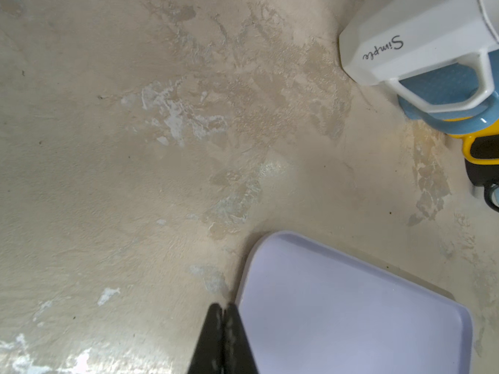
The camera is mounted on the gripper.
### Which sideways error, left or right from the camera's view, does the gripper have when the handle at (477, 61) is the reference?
left

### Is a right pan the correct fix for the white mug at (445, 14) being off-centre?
yes

